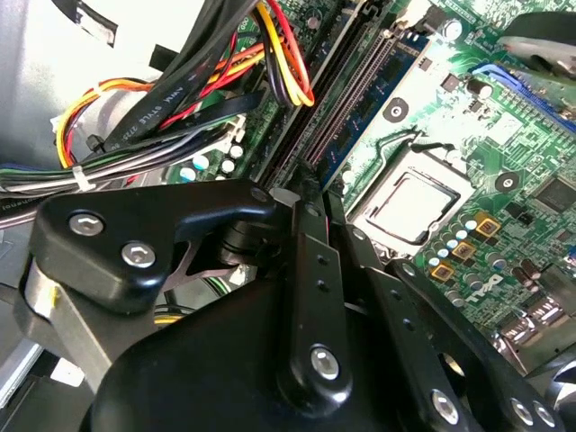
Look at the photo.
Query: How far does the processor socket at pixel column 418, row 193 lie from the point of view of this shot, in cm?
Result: 18.3 centimetres.
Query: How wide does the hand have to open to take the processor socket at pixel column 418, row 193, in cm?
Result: 5.4 centimetres.
